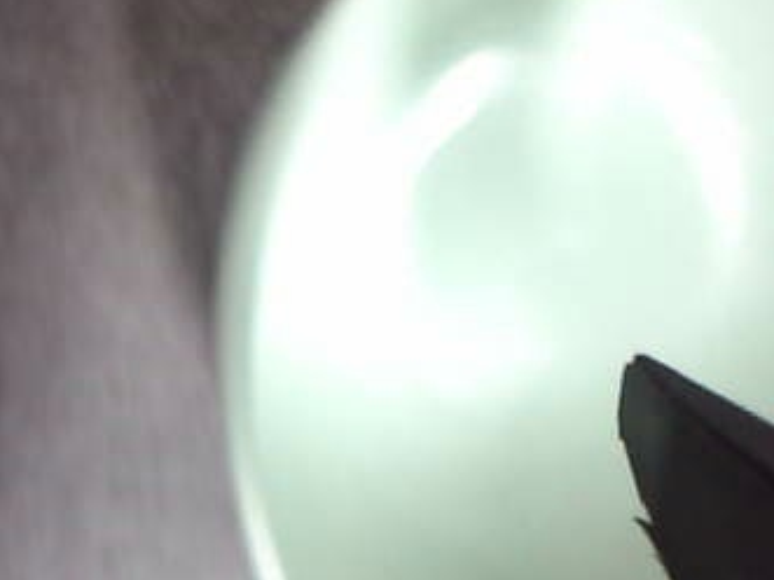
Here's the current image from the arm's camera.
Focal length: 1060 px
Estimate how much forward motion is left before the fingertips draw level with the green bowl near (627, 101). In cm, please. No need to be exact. Around 7 centimetres.
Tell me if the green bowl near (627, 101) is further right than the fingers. Yes.
